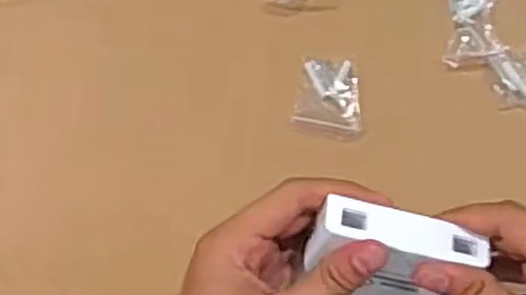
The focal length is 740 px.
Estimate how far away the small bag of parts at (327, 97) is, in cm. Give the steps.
Endpoints: (328, 60), (328, 131)
Real size ~ 5.2 cm
Apparent size = 131 - 60 = 71 px
Depth = focal length * real size / apparent size = 740 * 5.2 / 71 = 54.2 cm
